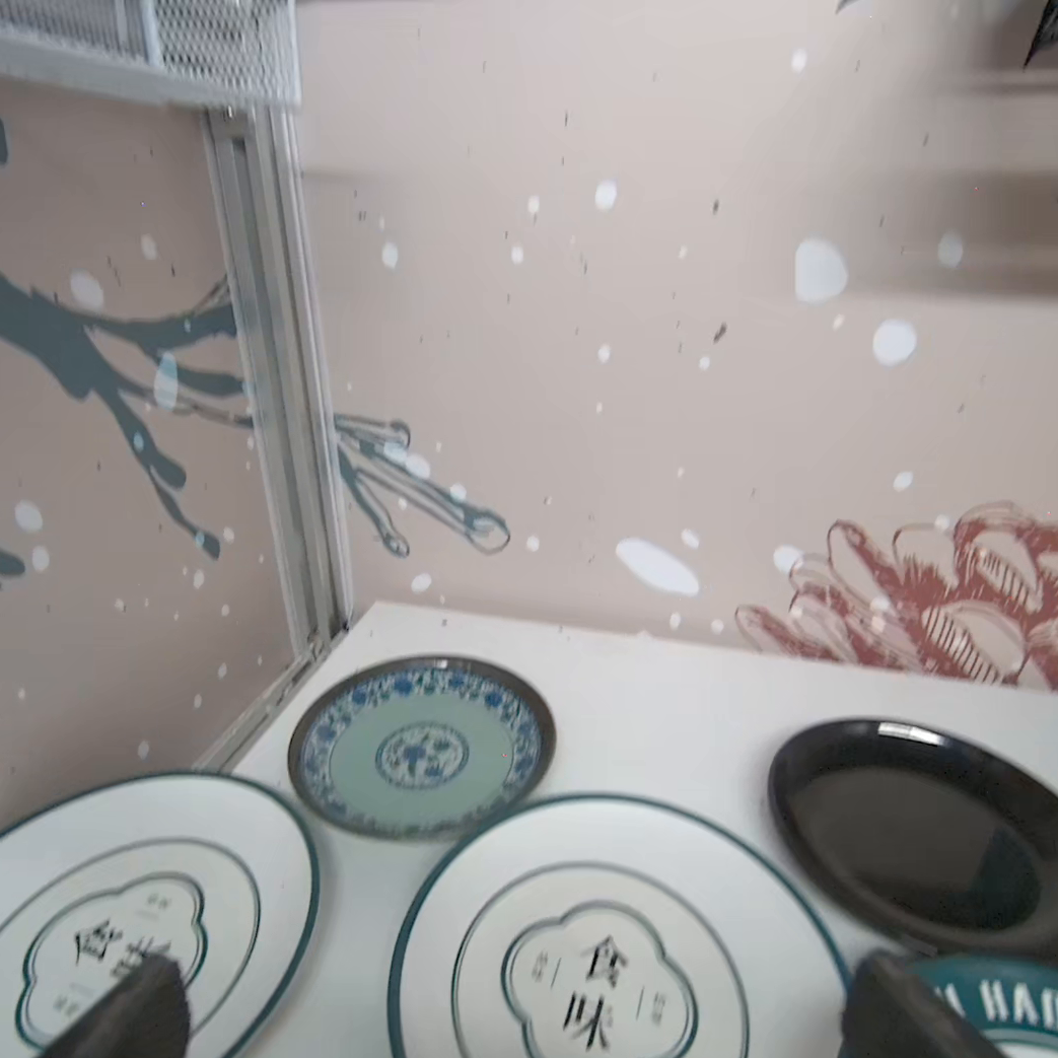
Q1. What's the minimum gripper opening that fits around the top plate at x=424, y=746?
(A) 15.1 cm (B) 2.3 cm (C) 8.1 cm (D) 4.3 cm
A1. A

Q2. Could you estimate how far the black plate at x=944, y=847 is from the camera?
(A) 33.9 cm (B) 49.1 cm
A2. A

